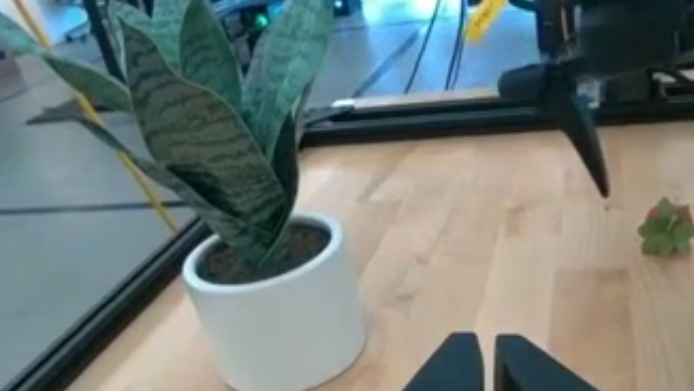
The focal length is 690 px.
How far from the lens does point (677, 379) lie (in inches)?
13.05

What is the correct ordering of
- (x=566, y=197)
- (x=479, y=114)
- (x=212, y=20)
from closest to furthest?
(x=212, y=20), (x=566, y=197), (x=479, y=114)

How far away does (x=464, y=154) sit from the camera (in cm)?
68.7

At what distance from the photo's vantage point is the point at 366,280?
0.497 m

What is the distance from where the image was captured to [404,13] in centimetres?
486.7

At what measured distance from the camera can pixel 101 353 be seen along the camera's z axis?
0.483m

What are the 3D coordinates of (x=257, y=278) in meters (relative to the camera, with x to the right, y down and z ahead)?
(-0.049, 0.047, 0.393)

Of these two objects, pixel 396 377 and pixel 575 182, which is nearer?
pixel 396 377

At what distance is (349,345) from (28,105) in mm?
5520

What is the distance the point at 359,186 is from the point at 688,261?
32.0 centimetres

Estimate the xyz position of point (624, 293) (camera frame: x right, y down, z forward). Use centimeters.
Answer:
(17.4, 6.1, 41.2)

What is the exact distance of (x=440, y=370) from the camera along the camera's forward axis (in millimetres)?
88

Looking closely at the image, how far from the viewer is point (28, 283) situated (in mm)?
2629

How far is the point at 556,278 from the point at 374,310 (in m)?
0.123

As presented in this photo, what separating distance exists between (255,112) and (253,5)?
4948mm

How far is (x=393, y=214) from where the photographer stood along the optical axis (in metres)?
0.592

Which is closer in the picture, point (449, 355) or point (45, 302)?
point (449, 355)

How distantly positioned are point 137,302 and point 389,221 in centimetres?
20.6

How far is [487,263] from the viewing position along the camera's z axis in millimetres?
483

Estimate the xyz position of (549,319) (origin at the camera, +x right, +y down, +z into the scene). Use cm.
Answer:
(12.4, 7.5, 40.6)

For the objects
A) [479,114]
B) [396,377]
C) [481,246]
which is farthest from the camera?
[479,114]

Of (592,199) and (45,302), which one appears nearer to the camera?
(592,199)

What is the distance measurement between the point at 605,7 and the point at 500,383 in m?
0.346
